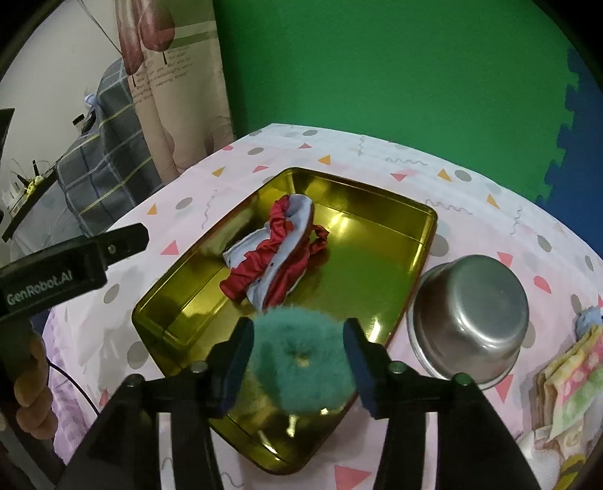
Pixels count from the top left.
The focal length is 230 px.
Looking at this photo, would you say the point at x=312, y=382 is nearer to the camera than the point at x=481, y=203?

yes

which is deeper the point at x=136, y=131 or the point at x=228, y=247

the point at x=136, y=131

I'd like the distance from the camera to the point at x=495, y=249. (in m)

0.196 meters

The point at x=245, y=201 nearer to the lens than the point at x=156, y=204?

yes

